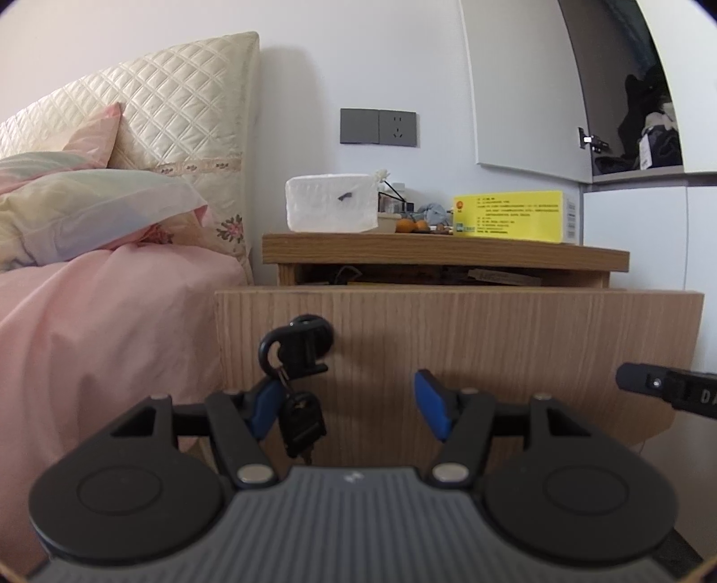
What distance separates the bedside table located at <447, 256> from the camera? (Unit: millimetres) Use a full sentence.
Relative to the camera, the bedside table located at <447, 256> sits at a depth of 273 millimetres.
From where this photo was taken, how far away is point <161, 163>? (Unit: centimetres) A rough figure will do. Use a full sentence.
Point <161, 163> lies at roughly 52 centimetres from the camera.
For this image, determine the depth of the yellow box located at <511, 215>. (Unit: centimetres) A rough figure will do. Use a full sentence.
The camera is separated from the yellow box located at <511, 215> by 32 centimetres.
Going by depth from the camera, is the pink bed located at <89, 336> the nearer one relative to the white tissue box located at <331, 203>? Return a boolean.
true
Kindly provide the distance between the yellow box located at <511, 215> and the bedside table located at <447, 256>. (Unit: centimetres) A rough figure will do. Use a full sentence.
A straight line from the yellow box located at <511, 215> to the bedside table located at <447, 256> would be 12 centimetres long.
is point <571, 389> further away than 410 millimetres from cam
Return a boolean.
false
